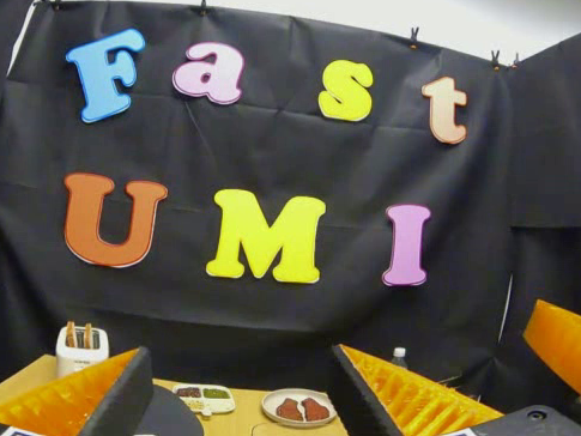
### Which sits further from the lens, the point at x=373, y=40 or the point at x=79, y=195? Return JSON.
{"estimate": "point at x=373, y=40"}

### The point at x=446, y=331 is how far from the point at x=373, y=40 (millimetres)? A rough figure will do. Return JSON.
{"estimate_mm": 1124}

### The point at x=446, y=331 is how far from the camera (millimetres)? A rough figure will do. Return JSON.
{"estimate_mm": 1058}

